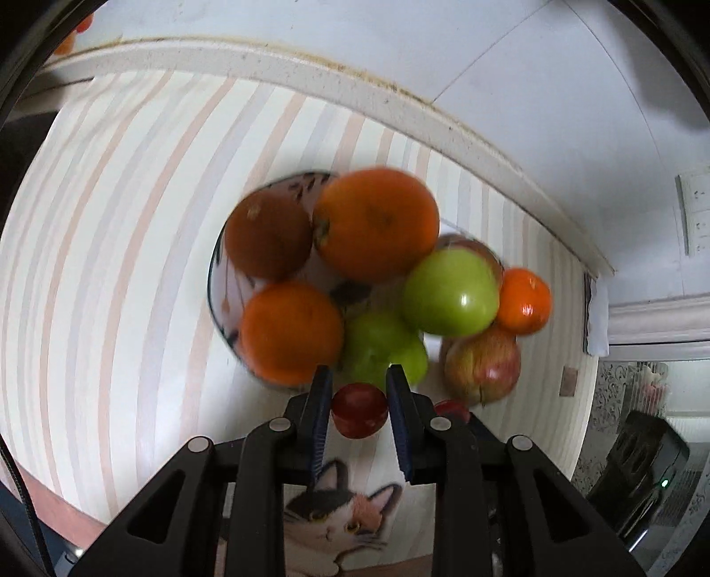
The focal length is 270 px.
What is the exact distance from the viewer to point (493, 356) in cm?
17.8

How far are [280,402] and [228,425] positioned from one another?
0.144 ft

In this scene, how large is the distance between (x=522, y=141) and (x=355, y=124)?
0.18 meters

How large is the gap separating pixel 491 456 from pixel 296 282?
0.13 metres

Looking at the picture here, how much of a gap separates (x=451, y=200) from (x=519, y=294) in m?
0.12

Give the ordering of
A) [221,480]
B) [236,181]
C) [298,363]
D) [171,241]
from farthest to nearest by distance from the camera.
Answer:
[236,181] > [171,241] > [298,363] > [221,480]

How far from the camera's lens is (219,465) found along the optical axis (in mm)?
60

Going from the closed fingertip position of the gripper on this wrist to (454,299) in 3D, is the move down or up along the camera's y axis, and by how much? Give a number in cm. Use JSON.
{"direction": "up", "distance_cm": 3.5}

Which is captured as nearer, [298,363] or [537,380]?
[298,363]

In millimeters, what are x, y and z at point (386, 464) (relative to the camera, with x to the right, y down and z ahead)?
(26, 144, 208)

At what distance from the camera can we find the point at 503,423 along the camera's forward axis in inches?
10.45

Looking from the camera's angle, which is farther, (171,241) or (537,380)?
(537,380)

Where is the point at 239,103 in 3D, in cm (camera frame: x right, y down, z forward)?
(-11.0, -18.5, 18.7)

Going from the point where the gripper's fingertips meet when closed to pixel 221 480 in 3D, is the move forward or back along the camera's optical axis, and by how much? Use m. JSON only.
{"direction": "back", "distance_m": 0.070}

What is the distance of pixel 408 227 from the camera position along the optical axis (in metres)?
0.14

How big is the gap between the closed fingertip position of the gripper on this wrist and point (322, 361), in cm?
2.6

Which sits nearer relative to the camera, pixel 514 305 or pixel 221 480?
pixel 221 480

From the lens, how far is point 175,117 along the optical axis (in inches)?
6.42

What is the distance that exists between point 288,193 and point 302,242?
0.191 ft

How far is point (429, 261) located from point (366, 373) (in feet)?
0.24

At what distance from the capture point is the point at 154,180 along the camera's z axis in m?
0.16

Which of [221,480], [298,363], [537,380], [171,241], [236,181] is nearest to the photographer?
[221,480]

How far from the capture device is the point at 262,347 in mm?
134

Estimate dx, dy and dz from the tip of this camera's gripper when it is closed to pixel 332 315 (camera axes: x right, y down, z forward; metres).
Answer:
(-0.014, -0.027, 0.023)

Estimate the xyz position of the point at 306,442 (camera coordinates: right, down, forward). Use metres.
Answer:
(-0.015, 0.041, 0.071)

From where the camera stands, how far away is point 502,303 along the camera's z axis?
20.2 centimetres

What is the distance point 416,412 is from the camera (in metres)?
0.08
